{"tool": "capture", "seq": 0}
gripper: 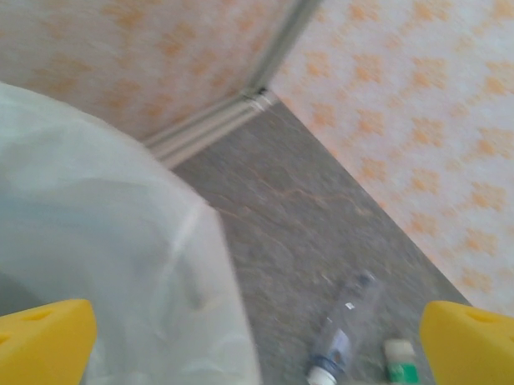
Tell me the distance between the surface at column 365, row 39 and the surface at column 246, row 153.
Around 26.4 centimeters.
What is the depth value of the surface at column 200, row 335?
Around 14.8 centimeters.
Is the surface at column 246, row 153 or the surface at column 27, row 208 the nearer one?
The surface at column 27, row 208.
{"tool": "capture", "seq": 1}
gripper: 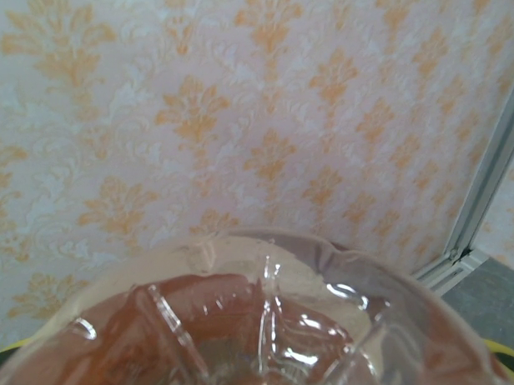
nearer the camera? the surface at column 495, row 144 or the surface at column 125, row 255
The surface at column 125, row 255.
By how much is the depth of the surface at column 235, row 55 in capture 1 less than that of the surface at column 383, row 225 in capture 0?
39.1 centimeters.
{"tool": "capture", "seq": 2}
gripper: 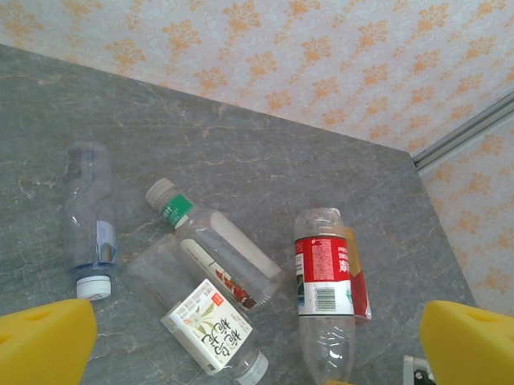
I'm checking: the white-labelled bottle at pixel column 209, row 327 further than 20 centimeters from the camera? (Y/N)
Y.
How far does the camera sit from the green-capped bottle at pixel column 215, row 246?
Around 39.8 centimeters.
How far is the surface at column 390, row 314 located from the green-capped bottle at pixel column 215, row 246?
Around 35.7 centimeters.
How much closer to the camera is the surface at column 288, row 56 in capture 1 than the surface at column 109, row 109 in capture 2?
21.8 centimeters.
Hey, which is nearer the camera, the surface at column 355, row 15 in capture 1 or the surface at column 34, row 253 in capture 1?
The surface at column 34, row 253 in capture 1.
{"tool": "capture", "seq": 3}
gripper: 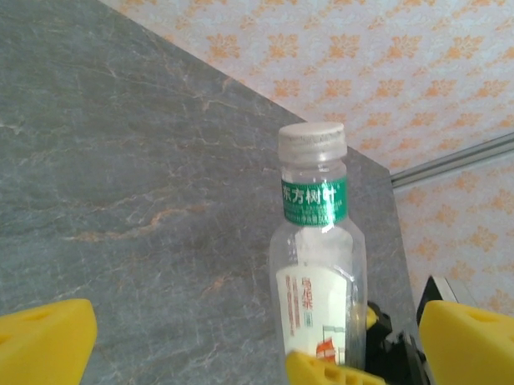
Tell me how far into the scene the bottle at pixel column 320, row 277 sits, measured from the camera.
Around 19.4 centimeters.
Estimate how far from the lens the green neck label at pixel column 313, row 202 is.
Around 19.2 centimeters.
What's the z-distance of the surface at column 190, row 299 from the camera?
Around 38.3 centimeters.
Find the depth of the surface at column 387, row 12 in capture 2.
Around 51.4 centimeters.
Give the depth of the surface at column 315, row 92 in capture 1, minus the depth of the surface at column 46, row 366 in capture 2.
22.8 centimeters.
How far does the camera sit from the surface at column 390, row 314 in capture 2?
Around 56.3 centimeters.
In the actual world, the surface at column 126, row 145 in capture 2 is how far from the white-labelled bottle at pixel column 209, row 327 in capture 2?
Around 28.0 centimeters.
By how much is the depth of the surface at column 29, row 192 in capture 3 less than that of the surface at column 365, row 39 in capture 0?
21.9 centimeters.
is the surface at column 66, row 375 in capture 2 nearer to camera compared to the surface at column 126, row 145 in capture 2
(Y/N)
Y.
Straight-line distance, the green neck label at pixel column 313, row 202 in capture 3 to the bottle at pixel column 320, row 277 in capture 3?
Around 4.5 centimeters.
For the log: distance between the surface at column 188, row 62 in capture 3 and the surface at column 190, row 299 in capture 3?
Around 34.6 centimeters.
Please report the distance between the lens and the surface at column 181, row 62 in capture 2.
Around 53.8 centimeters.
